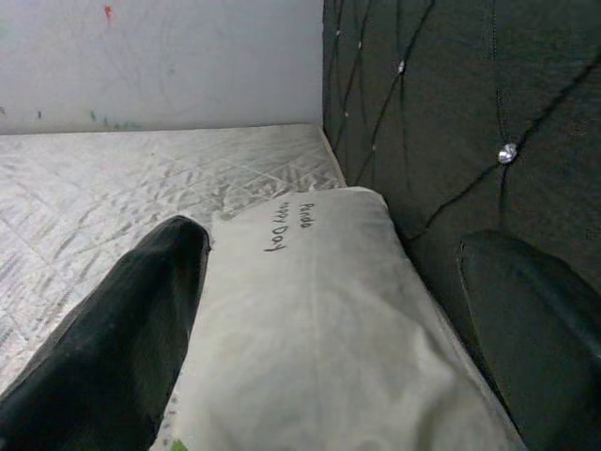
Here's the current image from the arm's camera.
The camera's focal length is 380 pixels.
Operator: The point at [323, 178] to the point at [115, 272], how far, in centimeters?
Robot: approx. 100.9 cm
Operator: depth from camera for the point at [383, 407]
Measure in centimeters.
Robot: approx. 32.7 cm
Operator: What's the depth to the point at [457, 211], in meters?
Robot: approx. 0.439 m
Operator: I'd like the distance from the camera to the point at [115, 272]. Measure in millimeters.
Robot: approx. 73 mm
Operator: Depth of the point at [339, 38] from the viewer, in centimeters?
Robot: approx. 103.3 cm
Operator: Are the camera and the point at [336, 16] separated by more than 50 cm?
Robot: yes
